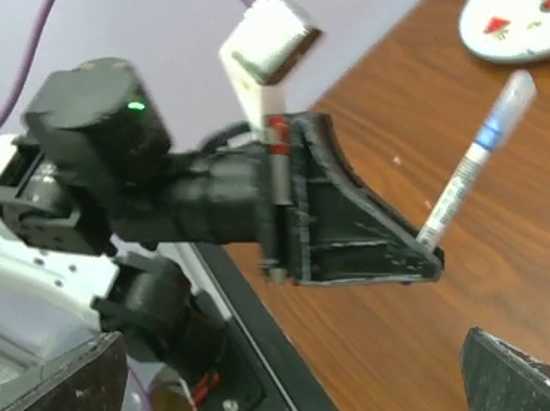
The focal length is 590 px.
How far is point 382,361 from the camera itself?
0.494m

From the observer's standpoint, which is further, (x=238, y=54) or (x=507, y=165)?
(x=507, y=165)

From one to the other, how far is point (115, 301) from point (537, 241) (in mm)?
368

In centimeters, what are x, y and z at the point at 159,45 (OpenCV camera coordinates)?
(-14.2, -19.6, 75.3)

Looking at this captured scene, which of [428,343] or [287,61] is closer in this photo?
[287,61]

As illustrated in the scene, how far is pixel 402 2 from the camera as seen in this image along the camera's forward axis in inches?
33.62

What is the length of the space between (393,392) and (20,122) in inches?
21.09

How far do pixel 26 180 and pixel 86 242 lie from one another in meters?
0.059

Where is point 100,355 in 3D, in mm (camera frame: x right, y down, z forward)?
(-39, 33, 129)

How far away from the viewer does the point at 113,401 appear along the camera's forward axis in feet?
0.449

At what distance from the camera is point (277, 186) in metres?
0.333

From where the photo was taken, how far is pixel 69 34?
2.328 feet

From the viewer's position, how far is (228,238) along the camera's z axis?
364 mm

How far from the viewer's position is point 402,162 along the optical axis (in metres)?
0.646

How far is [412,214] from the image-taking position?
58.5cm

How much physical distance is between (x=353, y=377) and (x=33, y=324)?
0.533 m

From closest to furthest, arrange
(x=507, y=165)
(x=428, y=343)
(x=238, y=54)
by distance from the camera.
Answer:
(x=238, y=54), (x=428, y=343), (x=507, y=165)

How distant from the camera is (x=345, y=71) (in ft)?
2.775

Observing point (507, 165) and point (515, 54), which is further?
point (515, 54)

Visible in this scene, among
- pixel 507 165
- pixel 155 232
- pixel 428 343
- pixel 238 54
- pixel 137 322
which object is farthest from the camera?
pixel 507 165

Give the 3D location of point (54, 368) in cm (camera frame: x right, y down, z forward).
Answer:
(-4.3, 3.2, 11.2)

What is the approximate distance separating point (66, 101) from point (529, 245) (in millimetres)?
371

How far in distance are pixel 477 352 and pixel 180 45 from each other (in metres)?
0.693
